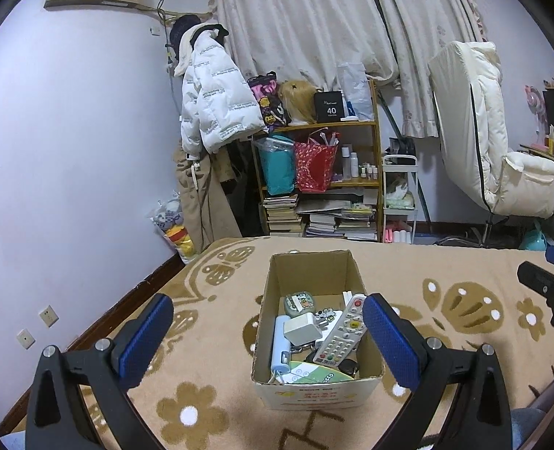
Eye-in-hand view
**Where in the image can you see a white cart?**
(399, 200)

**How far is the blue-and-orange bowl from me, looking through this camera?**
Blue-and-orange bowl not visible.

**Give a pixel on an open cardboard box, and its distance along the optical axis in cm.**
(366, 384), 18.3 cm

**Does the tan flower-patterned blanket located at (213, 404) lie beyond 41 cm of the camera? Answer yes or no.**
No.

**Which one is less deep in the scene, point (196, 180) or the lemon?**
Can't see any lemon.

